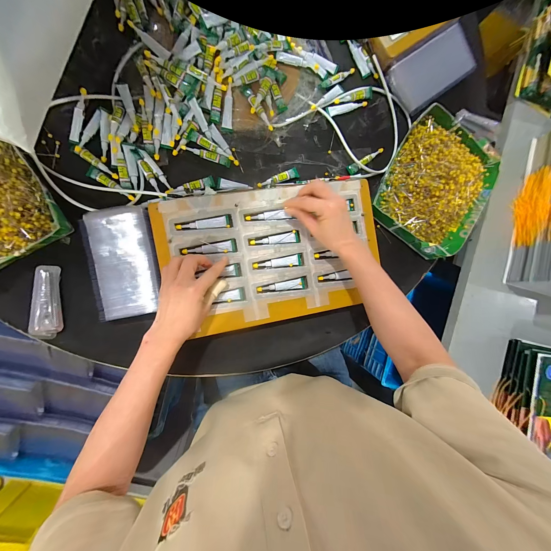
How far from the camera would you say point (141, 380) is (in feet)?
0.952

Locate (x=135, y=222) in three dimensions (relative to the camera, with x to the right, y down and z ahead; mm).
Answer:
(-228, -86, 377)

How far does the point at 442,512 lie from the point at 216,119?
534 mm

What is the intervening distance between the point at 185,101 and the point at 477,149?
553 mm

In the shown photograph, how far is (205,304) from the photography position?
0.337 meters

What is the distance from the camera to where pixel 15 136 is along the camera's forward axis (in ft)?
0.715

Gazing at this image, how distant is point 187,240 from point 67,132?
247 mm

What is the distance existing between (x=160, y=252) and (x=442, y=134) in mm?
558

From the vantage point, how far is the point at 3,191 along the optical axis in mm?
320

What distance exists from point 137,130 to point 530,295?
881mm

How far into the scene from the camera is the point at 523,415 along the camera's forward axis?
1.431ft

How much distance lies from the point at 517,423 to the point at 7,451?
1.022m

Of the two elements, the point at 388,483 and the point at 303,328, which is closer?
the point at 388,483

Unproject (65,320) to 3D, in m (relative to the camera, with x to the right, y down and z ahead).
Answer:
(-0.331, 0.072, 0.365)

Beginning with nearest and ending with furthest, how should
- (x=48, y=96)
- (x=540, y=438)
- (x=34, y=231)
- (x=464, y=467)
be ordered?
1. (x=464, y=467)
2. (x=48, y=96)
3. (x=34, y=231)
4. (x=540, y=438)

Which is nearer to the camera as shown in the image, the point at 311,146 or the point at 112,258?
the point at 112,258

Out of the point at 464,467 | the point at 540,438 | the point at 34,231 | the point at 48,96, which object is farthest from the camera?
the point at 540,438

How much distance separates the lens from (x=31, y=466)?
51.1 cm

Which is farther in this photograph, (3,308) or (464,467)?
(3,308)

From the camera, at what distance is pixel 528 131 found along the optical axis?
0.487 meters

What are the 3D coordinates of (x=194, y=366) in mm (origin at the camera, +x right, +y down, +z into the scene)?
(-142, 159, 405)

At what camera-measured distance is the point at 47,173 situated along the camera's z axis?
0.345 metres

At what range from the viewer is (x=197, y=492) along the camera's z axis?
7.59 inches
